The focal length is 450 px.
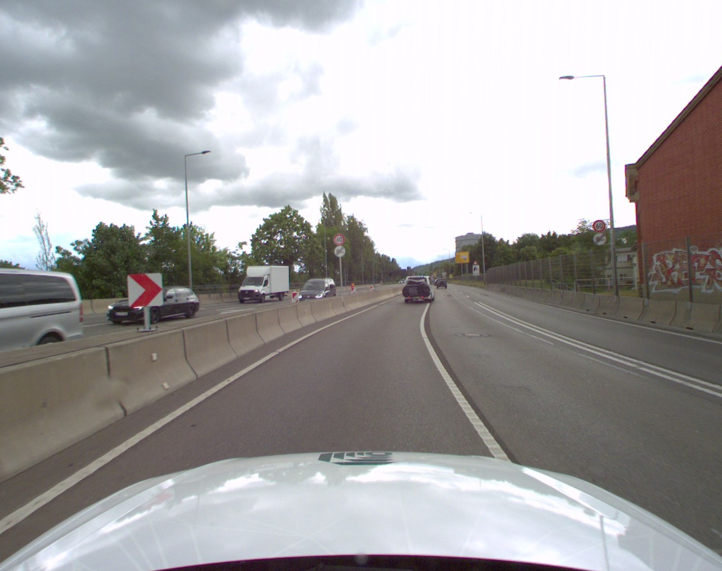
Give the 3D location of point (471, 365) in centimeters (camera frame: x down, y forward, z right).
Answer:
(143, 827, 199)

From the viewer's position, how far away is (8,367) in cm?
380

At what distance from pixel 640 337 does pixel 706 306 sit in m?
3.32

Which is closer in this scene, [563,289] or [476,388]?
[476,388]

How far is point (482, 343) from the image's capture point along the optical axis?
1128 cm

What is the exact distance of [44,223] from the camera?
1085 inches

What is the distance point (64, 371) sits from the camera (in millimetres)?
4424

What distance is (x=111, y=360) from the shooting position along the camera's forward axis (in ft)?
17.1

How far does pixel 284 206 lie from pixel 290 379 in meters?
60.7

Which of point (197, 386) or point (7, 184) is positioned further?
point (7, 184)

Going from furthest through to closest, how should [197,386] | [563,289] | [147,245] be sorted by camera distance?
[147,245]
[563,289]
[197,386]

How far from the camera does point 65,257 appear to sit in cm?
3372

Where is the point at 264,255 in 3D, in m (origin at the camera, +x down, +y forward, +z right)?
(-3.91, 59.61, -12.87)

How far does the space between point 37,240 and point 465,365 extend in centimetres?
2961

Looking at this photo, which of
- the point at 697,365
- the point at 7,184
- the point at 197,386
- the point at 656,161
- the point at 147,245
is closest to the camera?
the point at 197,386

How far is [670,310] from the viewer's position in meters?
15.6

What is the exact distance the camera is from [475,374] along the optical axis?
24.8 feet

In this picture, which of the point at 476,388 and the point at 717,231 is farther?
the point at 717,231

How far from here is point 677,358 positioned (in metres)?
9.18

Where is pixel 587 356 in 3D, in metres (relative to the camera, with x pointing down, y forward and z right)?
(1.43, 9.43, 4.63)

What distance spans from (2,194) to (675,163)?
2871 cm

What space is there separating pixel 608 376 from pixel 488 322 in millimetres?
9420

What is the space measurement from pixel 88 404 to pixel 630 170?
22.0 meters
